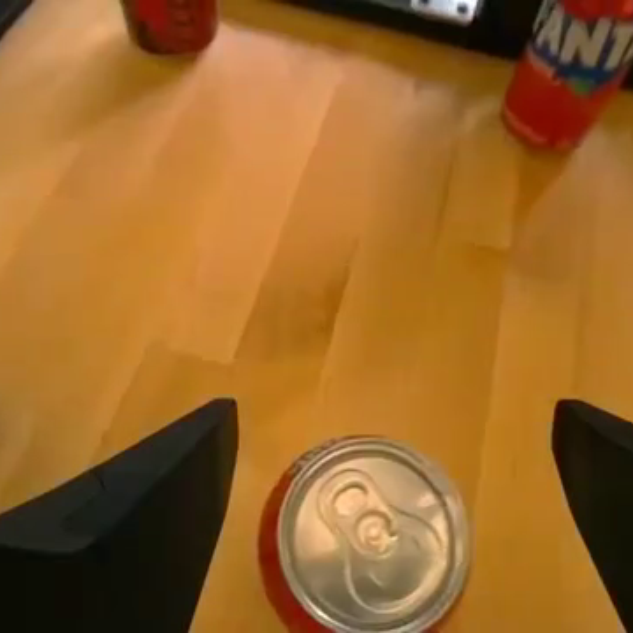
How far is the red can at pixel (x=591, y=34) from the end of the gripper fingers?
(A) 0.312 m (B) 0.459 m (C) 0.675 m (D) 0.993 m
A
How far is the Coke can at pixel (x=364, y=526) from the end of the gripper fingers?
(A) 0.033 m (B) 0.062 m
B
